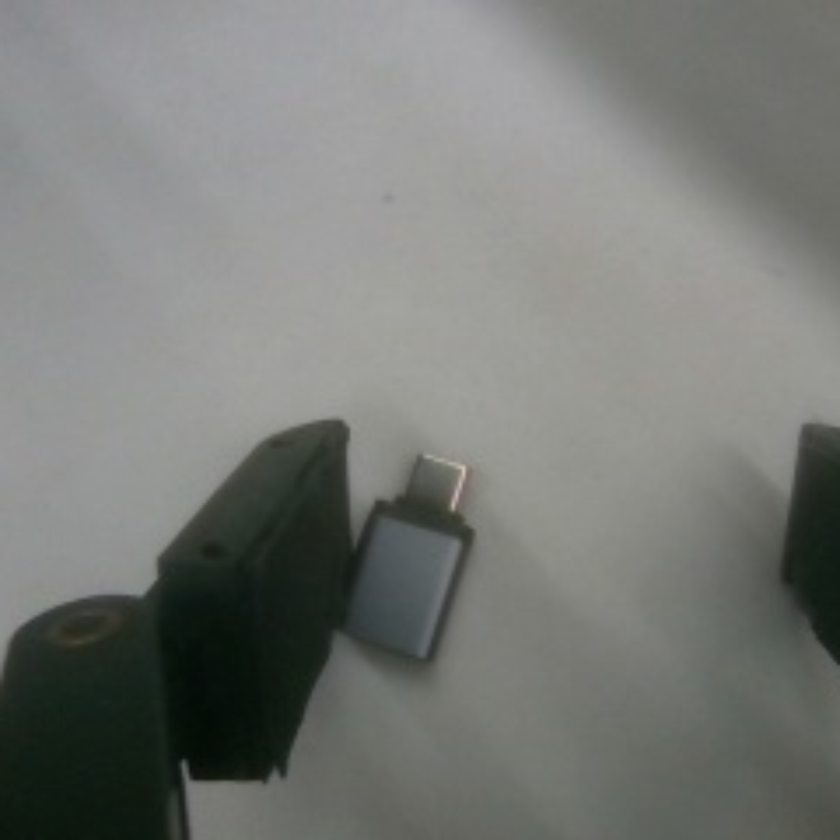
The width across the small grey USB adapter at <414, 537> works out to 1.4 centimetres.
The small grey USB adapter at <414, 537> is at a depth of 10.2 centimetres.
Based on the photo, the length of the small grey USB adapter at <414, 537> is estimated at 2.7 centimetres.
